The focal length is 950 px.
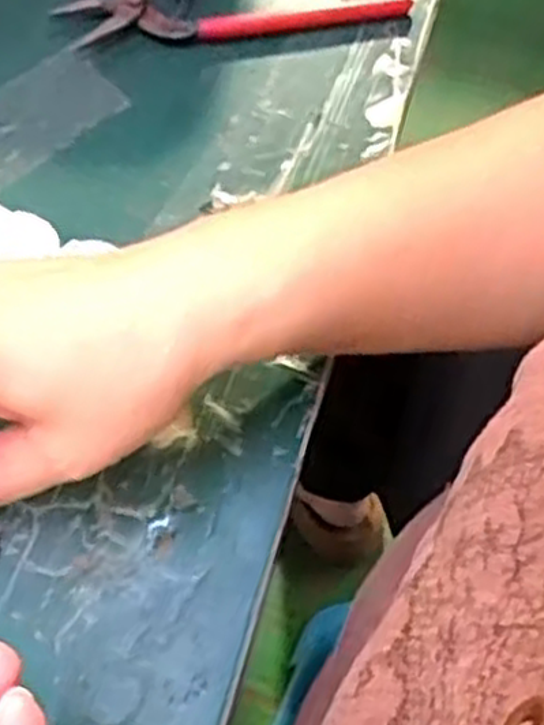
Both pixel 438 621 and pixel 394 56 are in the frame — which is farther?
pixel 394 56

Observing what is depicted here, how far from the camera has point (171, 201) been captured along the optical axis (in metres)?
0.387

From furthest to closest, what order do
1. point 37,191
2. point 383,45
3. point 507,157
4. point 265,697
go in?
point 265,697 → point 383,45 → point 37,191 → point 507,157

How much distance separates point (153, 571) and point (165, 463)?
0.126 ft

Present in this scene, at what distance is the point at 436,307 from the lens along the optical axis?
1.018ft

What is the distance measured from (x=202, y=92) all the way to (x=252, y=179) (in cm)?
5.0

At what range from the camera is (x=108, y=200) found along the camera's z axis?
385mm

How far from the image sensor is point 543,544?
19.7 centimetres

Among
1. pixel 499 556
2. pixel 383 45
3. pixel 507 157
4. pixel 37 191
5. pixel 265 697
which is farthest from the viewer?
pixel 265 697

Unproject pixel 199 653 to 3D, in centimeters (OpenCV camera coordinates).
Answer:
(-2.3, 9.4, 30.5)

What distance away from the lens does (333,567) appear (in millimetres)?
1061

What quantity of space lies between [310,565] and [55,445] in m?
0.816

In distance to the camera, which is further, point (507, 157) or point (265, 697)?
point (265, 697)

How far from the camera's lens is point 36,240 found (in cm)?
37.4

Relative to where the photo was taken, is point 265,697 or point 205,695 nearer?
point 205,695

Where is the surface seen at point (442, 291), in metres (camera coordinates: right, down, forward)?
(0.055, -0.023, 0.305)

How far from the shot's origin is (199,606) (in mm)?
312

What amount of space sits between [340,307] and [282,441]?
0.071 m

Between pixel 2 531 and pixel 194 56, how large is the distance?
22.0cm

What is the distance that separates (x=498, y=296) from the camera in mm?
310

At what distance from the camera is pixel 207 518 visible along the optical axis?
1.066 ft

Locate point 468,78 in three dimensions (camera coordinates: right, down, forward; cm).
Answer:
(31.8, -45.7, 155.5)

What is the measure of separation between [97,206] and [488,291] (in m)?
0.163
